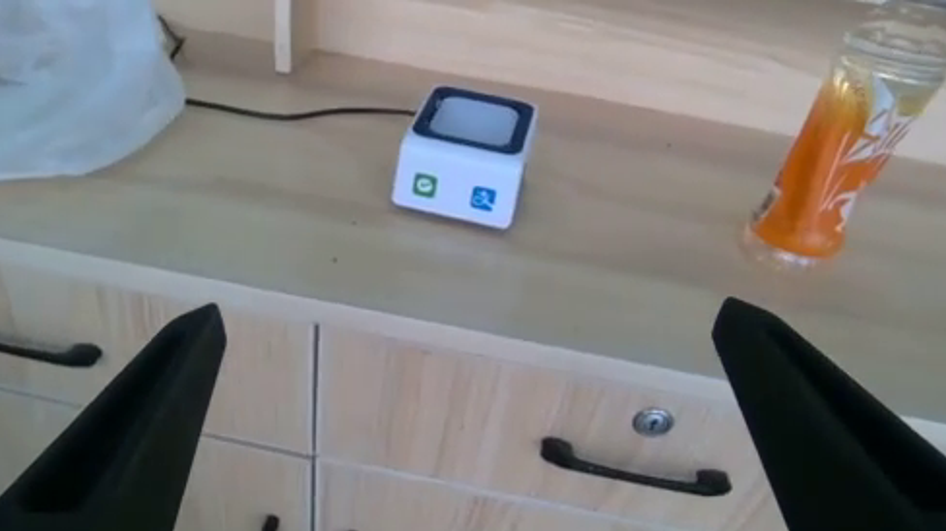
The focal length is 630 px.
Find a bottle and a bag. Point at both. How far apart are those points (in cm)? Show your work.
Bottle: pixel (898, 59), depth ≈ 41.1 cm
Bag: pixel (49, 93), depth ≈ 44.8 cm
Difference across the image ≈ 58.0 cm
Depth difference = 44.8 − 41.1 = 3.7 cm
Total distance = √(difference across the image² + depth difference²) = √(58.0² + 3.7²) = 58.1 cm
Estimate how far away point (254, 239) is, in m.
0.440
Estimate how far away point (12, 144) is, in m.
0.420
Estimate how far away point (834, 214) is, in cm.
46.9
